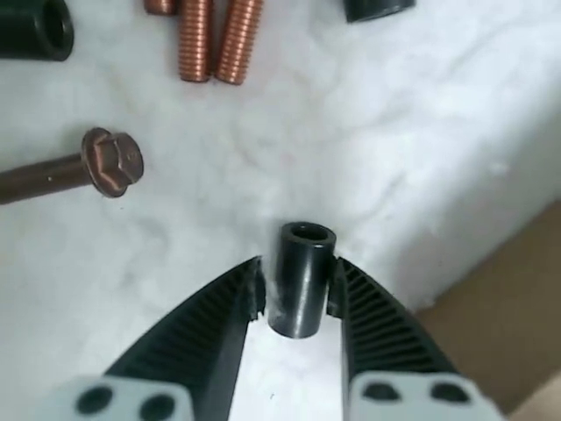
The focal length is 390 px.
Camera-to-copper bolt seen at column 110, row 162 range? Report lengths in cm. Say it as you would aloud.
Twelve centimetres
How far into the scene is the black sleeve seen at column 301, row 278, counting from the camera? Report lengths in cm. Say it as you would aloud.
Twelve centimetres
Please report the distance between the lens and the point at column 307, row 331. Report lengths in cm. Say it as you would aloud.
Thirteen centimetres
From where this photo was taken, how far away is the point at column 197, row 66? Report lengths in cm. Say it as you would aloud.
Eleven centimetres
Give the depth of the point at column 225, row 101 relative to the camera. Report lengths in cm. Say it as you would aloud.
Twelve centimetres
